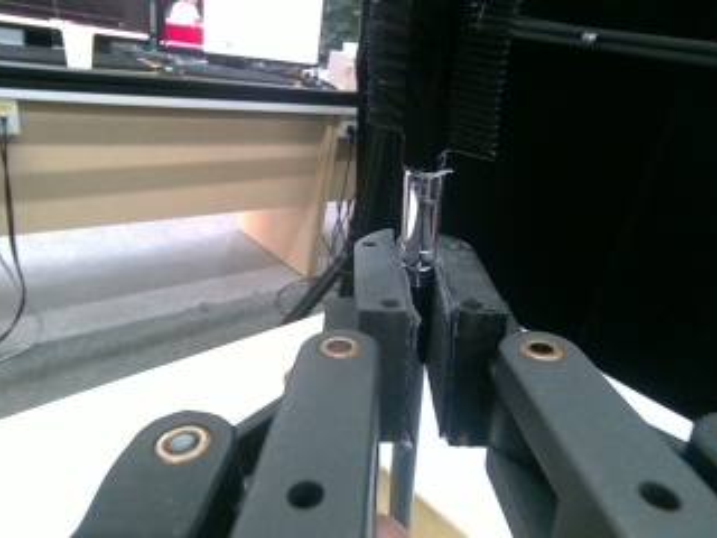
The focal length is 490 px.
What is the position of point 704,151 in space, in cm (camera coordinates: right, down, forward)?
(67.0, -22.8, 93.0)

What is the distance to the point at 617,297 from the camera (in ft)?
3.572

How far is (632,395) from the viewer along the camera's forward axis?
480 mm

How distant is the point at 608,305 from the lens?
110.8 cm

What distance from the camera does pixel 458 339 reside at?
8.1 centimetres

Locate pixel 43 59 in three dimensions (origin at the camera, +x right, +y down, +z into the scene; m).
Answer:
(-0.651, -0.434, 1.000)

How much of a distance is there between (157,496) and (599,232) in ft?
3.905

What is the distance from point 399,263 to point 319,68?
217.2 cm

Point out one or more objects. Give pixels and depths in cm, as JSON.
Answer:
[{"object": "pen", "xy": [422, 220], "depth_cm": 9.6}]

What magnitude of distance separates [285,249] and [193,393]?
1754mm

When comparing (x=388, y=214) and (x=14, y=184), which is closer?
(x=14, y=184)

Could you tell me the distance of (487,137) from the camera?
0.092 metres

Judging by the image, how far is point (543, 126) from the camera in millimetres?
1132

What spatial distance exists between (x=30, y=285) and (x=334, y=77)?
139.3 centimetres

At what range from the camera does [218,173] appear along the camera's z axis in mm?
1611

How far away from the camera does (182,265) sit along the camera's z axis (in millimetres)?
1996

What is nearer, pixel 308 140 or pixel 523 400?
pixel 523 400

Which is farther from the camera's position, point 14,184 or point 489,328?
point 14,184
